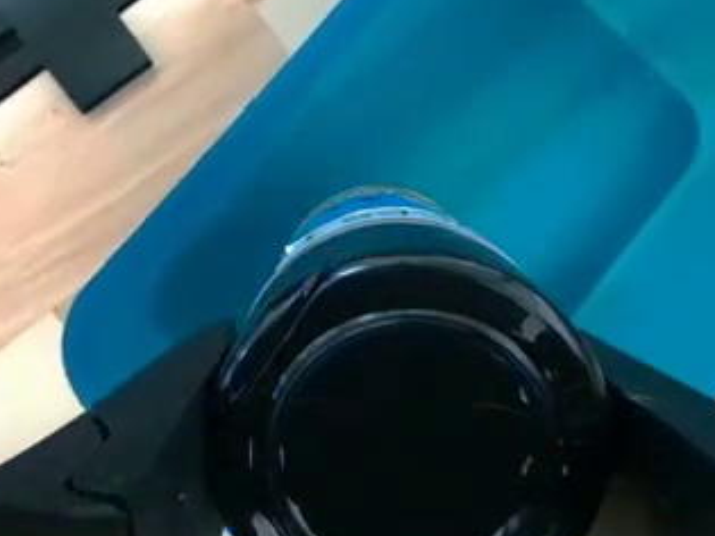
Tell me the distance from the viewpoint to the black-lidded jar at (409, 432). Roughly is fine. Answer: about 8 cm
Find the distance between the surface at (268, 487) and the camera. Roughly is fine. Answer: about 8 cm
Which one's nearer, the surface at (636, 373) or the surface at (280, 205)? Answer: the surface at (636, 373)
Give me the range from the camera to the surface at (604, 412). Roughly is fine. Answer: about 8 cm
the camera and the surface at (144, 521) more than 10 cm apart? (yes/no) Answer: no
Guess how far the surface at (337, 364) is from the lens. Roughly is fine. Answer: about 8 cm
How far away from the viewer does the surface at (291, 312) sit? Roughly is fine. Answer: about 8 cm
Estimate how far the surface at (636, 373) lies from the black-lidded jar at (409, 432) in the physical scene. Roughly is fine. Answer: about 3 cm
